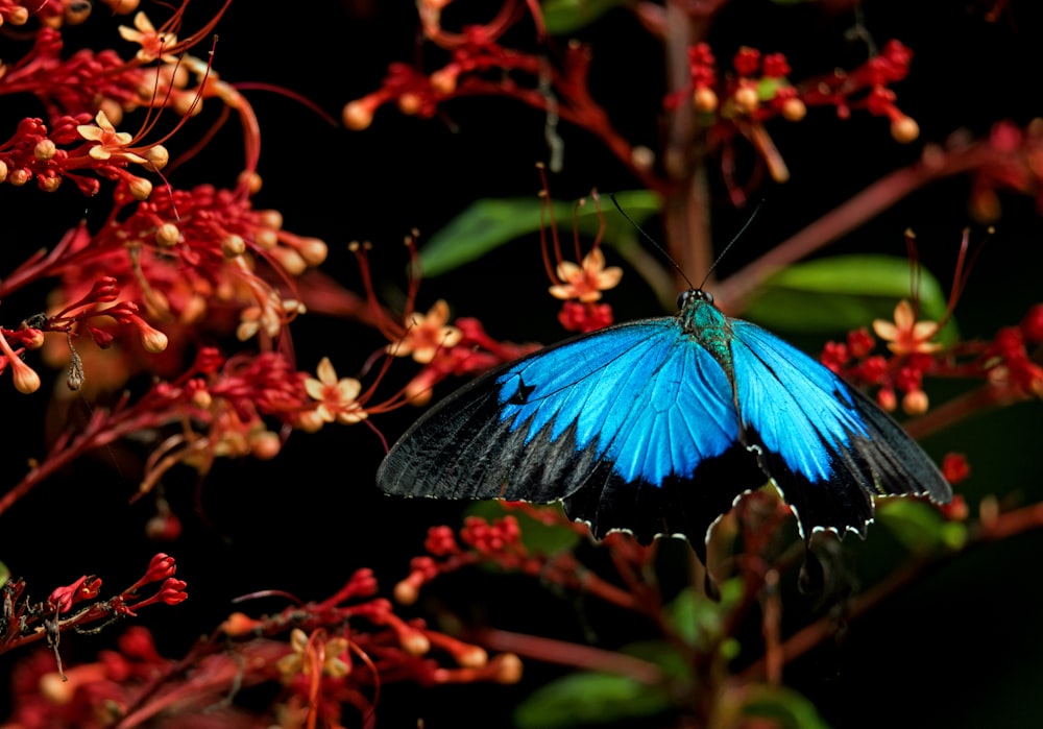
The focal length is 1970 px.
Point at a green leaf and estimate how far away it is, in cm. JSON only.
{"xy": [523, 221], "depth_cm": 38.7}
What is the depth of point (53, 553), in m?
0.45
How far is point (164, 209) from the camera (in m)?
0.32
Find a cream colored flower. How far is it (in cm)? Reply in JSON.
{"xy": [907, 332], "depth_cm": 35.6}
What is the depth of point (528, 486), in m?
0.32
